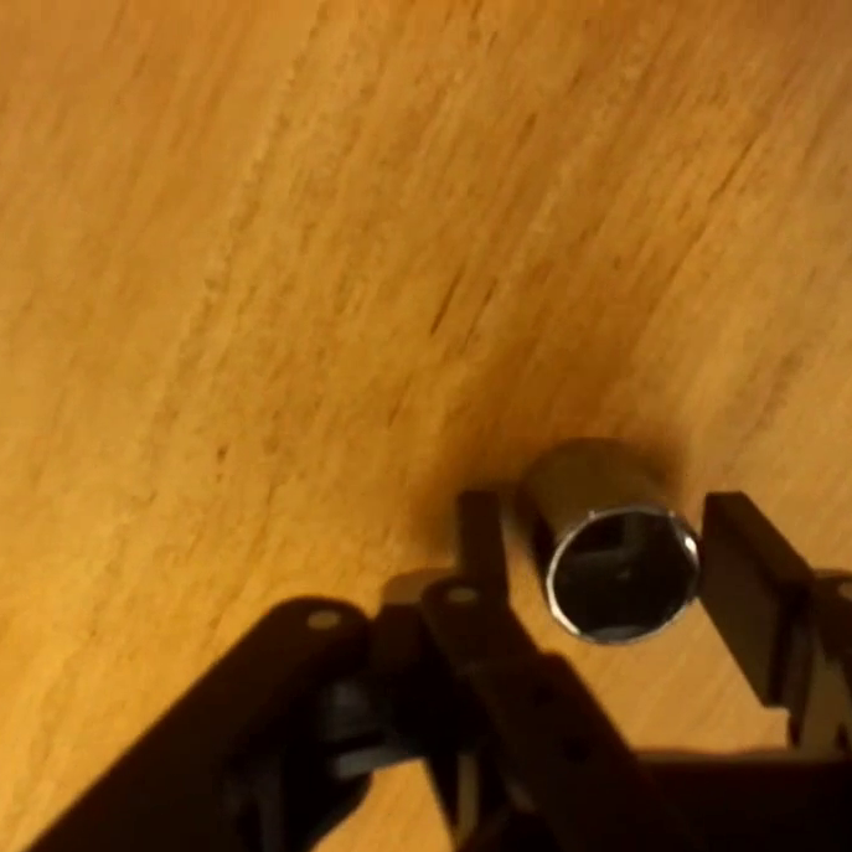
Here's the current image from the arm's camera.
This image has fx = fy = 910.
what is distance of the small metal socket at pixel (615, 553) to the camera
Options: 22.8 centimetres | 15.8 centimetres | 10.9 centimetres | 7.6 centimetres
15.8 centimetres
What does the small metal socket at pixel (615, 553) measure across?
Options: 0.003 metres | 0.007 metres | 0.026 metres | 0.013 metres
0.026 metres
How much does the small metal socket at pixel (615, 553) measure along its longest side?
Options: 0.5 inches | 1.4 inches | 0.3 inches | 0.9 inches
1.4 inches
